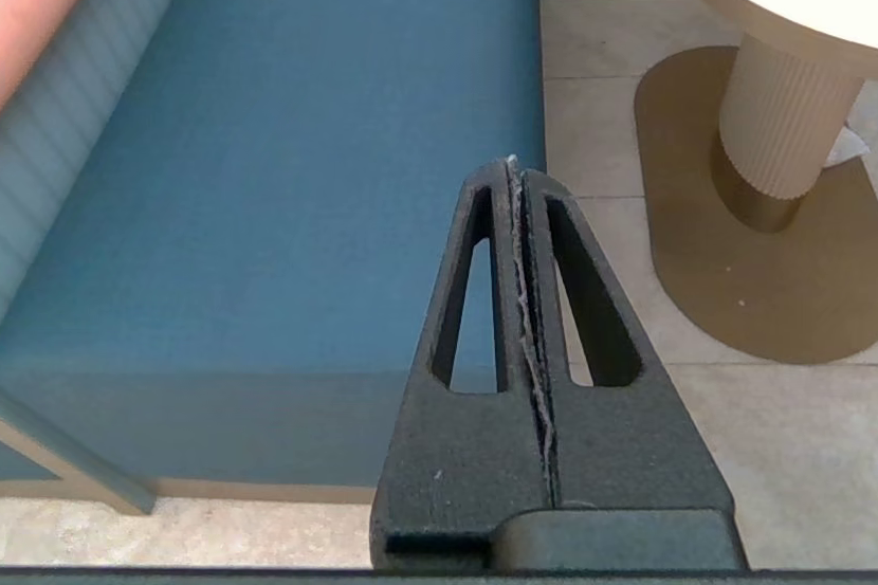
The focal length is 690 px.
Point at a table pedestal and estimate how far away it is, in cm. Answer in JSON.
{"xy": [776, 263], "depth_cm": 105.9}
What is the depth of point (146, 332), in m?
0.582
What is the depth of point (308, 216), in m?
0.644
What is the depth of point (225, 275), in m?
0.611
